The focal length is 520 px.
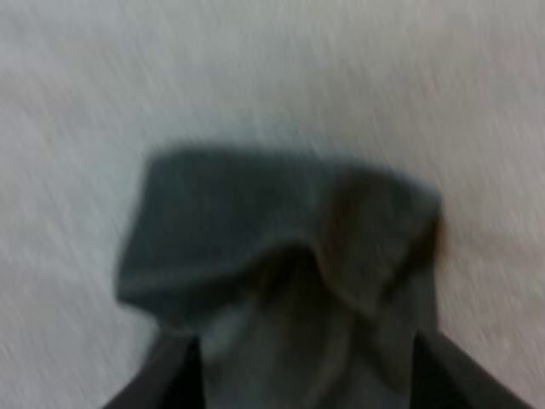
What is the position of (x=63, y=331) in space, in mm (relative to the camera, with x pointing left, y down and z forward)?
(131, 72, 319)

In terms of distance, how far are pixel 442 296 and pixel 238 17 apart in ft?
0.72

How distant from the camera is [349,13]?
332 mm

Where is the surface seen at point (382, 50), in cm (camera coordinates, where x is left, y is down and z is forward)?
(-6.6, -10.2, 33.0)

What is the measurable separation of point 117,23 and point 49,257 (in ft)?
0.51

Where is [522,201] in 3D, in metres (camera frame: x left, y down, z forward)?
(-0.152, -0.007, 0.327)

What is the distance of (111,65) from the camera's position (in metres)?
0.33

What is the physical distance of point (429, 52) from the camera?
33.0 centimetres

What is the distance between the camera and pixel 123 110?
329 millimetres

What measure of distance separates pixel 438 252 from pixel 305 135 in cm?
11.0

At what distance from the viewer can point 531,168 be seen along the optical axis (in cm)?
32.7

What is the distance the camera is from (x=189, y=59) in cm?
33.3

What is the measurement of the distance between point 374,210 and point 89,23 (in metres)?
0.22

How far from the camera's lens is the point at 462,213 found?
32.5cm

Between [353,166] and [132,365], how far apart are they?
183 millimetres

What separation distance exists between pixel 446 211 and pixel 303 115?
10.8 cm

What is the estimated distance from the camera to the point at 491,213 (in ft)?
1.07

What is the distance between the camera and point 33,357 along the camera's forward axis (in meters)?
0.32
